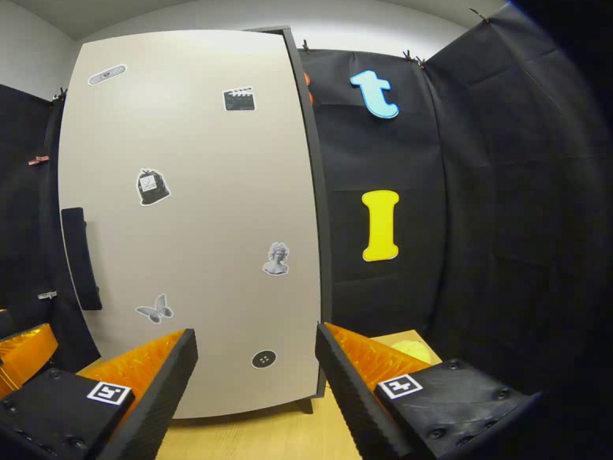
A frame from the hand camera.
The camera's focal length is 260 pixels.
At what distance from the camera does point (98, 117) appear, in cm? 24.0
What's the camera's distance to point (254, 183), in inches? 13.9
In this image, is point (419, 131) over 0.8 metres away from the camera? Yes.
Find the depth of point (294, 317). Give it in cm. 39.7
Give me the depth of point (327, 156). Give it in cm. 104.6
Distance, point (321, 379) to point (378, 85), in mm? 1378
